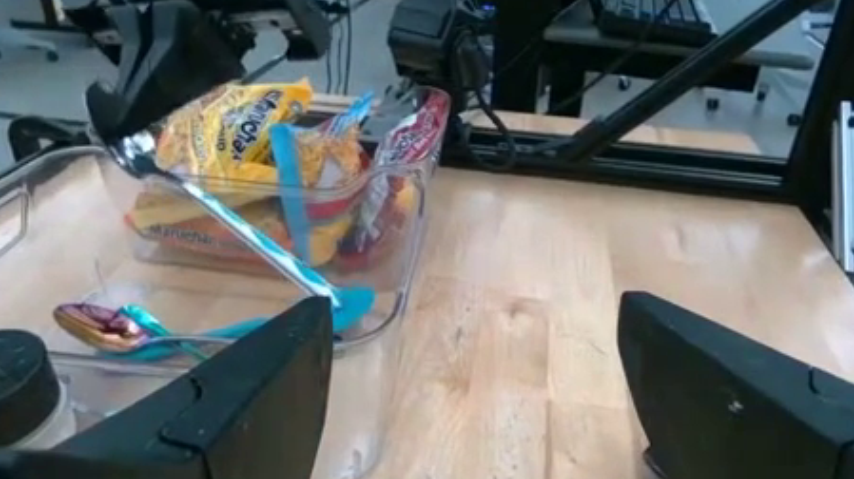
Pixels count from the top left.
**Measured only along the gripper's pointing direction, how far away from the fingertips is the spoon located at [139, 149]? A rough figure will do.**
261 mm

**how far is the spoon located at [139, 149] off the gripper centerline, left or right? A rough figure will do.**
left by 175 mm

